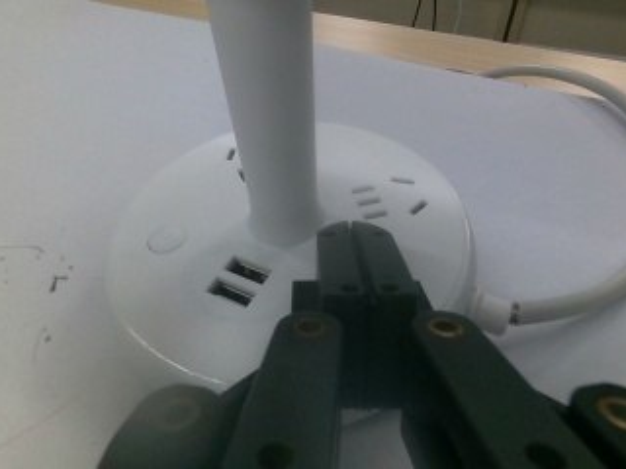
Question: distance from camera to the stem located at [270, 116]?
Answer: about 0.099 meters

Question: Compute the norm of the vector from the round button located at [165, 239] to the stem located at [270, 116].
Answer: about 0.057 meters

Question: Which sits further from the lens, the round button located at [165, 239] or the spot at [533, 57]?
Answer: the spot at [533, 57]

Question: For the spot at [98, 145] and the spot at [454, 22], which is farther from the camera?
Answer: the spot at [454, 22]

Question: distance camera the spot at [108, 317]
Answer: about 0.148 meters

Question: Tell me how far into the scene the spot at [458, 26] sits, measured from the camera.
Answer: about 1.243 meters

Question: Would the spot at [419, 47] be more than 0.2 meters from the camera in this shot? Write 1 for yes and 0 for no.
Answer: 1

